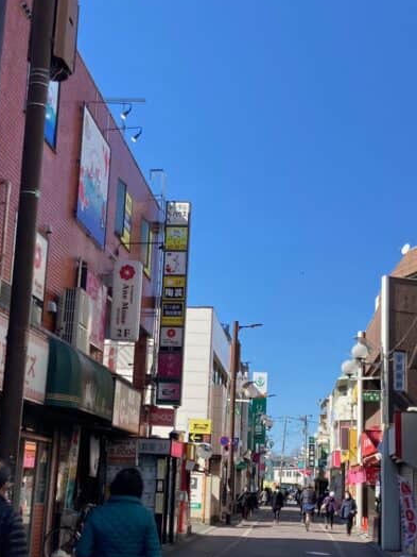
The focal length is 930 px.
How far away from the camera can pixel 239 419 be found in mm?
66410

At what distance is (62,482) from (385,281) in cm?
1567

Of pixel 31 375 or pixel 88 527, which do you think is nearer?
pixel 88 527

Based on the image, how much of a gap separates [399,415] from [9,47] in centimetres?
1363

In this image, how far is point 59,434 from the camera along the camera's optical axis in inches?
766

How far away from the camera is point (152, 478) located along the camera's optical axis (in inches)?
1001

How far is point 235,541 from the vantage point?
29021 mm

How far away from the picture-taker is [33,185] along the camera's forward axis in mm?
9614

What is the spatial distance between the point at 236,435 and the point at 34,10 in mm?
53042

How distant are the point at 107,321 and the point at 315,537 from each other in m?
16.3

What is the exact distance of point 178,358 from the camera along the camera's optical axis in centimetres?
2561

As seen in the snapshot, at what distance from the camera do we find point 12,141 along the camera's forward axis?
49.3 ft

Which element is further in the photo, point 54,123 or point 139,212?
point 139,212

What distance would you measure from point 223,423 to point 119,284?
34716 mm

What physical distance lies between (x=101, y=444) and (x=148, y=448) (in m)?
1.54

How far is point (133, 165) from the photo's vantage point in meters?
24.4

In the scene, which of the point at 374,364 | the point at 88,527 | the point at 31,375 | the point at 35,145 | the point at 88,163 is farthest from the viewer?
the point at 374,364

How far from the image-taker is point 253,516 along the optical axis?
188 feet

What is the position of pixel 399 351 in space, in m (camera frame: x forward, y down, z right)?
(29.26, 2.31, 6.06)

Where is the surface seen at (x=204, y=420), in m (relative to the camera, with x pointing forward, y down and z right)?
(41.76, 6.43, -0.19)

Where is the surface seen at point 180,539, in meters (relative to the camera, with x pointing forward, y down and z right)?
(27.96, 7.95, -0.84)

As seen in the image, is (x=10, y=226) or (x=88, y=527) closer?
(x=88, y=527)

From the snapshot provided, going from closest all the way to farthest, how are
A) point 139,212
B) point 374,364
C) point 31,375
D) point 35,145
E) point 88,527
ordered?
point 88,527, point 35,145, point 31,375, point 139,212, point 374,364
